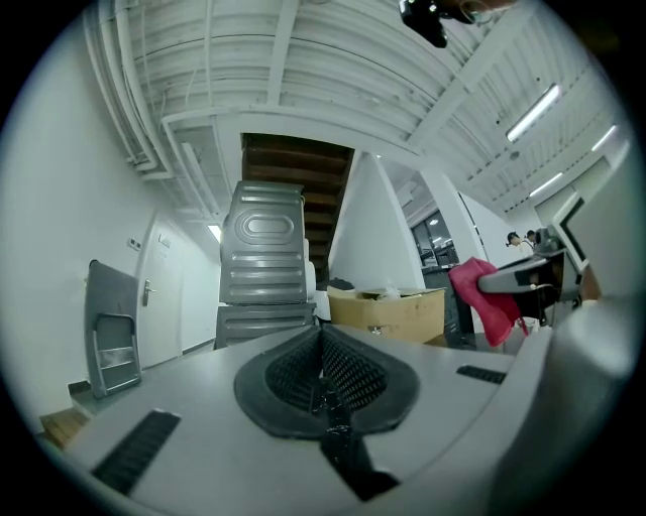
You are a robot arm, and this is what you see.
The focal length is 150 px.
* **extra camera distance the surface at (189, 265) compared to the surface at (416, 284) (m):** 1.30
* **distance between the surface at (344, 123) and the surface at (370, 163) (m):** 0.52
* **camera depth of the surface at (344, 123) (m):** 1.21
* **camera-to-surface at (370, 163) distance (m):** 1.51
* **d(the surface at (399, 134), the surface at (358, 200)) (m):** 1.03
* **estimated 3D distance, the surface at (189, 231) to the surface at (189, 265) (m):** 0.63
